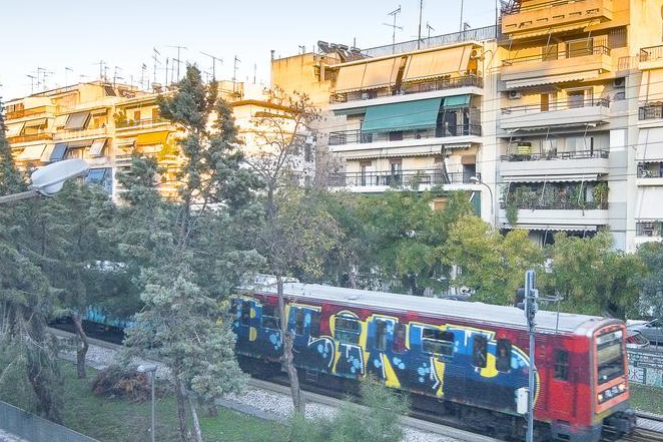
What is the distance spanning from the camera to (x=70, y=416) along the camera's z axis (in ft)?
76.5

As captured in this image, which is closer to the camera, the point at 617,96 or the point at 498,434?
the point at 498,434

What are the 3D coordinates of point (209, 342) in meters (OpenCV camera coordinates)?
(-2.67, 2.69, 16.79)

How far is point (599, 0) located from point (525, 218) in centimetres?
1186

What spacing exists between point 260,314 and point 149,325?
7.48 meters

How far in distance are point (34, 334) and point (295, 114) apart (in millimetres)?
9593

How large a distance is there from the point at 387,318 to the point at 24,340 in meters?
9.57

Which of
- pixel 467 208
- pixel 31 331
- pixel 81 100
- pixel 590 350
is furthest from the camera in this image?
pixel 81 100

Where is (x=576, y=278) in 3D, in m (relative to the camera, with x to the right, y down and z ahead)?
(8.96, 2.08, 27.08)

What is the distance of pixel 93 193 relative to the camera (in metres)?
24.5

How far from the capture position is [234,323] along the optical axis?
83.6ft

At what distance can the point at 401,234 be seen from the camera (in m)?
32.0

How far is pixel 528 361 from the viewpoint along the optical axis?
17430 millimetres

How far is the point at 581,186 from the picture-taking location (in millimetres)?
39792

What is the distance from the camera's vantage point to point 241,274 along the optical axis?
18451 millimetres

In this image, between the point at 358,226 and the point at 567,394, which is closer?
the point at 567,394

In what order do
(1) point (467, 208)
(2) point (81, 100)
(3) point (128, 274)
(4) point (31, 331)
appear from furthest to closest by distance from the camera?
(2) point (81, 100) → (1) point (467, 208) → (3) point (128, 274) → (4) point (31, 331)

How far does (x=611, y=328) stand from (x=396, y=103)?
102 ft

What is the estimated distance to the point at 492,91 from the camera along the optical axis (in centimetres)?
4392

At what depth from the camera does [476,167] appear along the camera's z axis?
4419 cm

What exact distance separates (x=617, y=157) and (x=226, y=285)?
1070 inches

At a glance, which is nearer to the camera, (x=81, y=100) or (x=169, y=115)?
(x=169, y=115)

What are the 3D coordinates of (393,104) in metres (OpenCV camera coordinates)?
(3.90, -7.19, 47.50)
